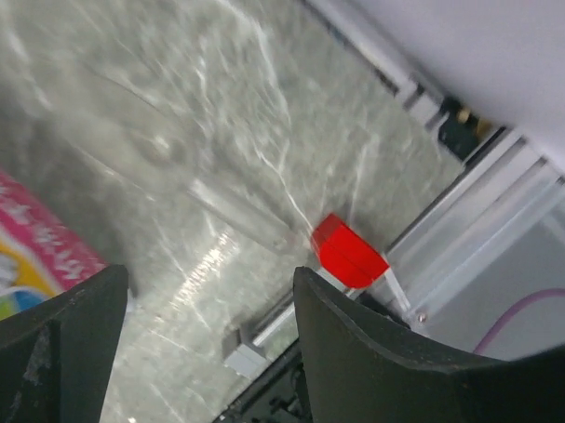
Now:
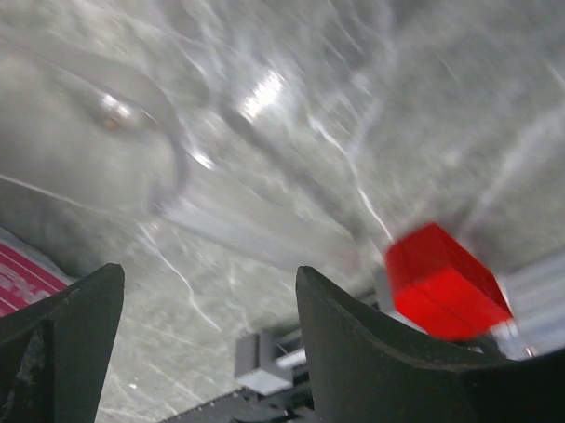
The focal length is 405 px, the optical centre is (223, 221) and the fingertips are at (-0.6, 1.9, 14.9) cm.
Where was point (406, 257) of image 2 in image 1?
[324, 240]
